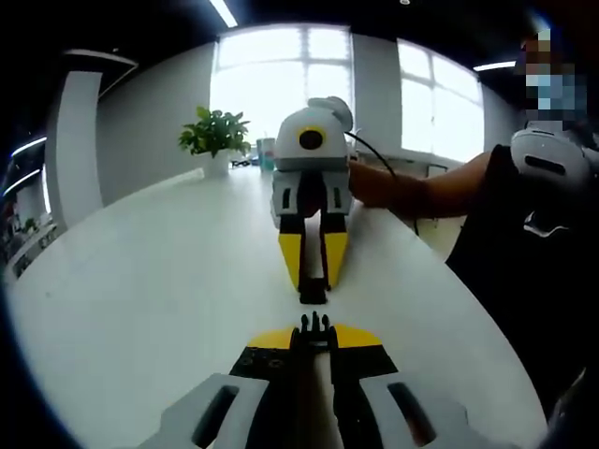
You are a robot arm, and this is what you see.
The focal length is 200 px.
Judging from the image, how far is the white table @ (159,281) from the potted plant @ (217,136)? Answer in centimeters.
roughly 78.1cm
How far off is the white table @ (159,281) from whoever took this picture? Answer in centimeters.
roughly 17.0cm
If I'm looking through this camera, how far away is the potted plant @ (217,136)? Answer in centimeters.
roughly 72.7cm
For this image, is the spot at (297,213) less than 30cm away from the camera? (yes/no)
yes
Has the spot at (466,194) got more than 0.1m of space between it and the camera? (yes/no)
yes
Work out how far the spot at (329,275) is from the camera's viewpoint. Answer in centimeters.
roughly 17.0cm
